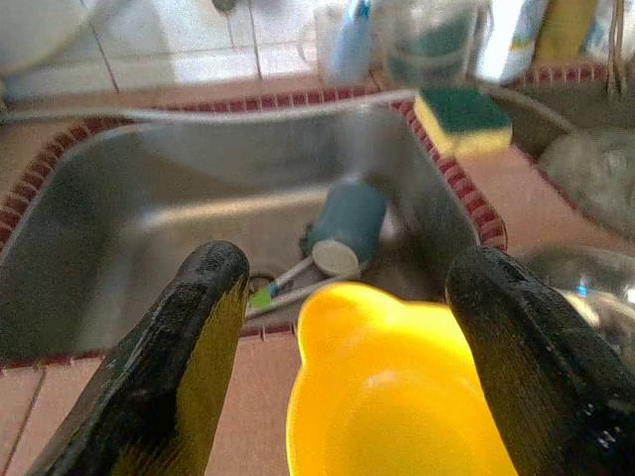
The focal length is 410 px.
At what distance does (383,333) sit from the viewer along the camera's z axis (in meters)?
0.189

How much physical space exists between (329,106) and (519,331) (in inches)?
17.19

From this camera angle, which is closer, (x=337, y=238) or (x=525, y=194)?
(x=525, y=194)

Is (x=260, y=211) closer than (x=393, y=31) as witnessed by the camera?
No

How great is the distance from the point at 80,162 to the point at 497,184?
1.408 ft

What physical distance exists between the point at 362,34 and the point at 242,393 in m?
0.409

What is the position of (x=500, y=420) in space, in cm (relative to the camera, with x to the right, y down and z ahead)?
(3.6, 3.7, 7.9)

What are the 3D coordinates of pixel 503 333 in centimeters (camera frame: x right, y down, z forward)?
(3.5, 1.9, 7.7)

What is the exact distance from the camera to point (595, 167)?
1.681 ft

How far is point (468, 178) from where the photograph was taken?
356 millimetres

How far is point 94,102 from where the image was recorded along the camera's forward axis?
1.619 feet

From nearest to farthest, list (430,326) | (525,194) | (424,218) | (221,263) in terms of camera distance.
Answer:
(221,263) → (430,326) → (525,194) → (424,218)

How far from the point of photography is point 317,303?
0.189 meters

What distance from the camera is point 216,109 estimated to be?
47.6cm

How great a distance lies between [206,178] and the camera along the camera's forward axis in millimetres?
529

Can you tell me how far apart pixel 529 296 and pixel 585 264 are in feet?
0.721

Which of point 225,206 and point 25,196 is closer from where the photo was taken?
point 25,196

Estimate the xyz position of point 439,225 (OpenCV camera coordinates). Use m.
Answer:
(0.114, -0.010, 0.388)

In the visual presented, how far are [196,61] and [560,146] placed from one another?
1.554ft

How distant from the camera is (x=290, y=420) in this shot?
149 millimetres

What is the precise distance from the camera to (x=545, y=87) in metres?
0.511

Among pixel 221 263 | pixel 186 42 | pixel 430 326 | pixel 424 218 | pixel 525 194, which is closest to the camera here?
pixel 221 263
